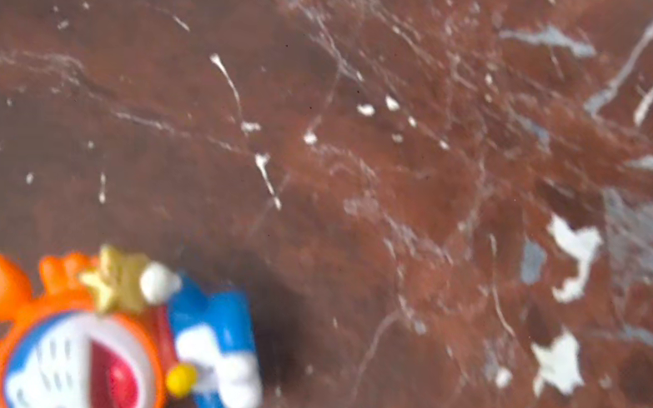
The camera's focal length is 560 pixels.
Query: Give me the range from the camera to the orange figurine at [93, 360]. In mm, please. Just the number.
Result: 94
Query: Estimate the distance between the camera and pixel [16, 21]. In mm, please. Just the number.
Result: 160
Query: In this picture, how far from the camera is pixel [33, 389]? In mm, please. Just the number.
Result: 92
Query: Hey, which is nearer the camera, pixel [543, 206] or pixel [133, 153]?
Result: pixel [543, 206]
